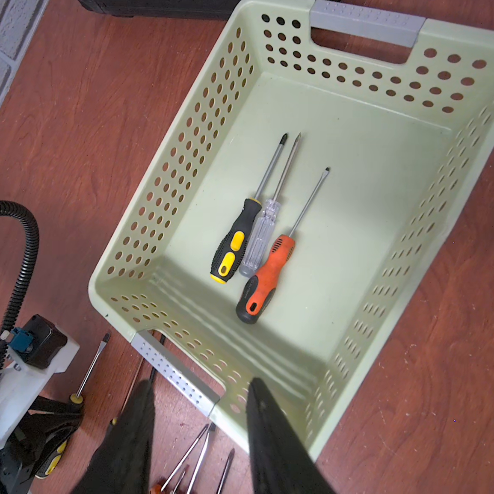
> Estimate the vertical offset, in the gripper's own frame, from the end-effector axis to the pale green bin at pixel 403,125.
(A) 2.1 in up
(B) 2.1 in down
(A)
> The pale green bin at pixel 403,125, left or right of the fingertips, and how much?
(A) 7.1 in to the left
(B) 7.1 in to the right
(B)
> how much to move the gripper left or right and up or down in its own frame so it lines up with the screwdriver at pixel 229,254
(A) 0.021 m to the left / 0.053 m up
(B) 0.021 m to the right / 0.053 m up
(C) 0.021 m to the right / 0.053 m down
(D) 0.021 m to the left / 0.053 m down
(C)
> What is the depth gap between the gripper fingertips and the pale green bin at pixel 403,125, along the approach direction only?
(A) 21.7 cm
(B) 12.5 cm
(A)
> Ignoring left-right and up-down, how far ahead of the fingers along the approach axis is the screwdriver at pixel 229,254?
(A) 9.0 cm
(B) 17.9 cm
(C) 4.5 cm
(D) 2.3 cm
(B)
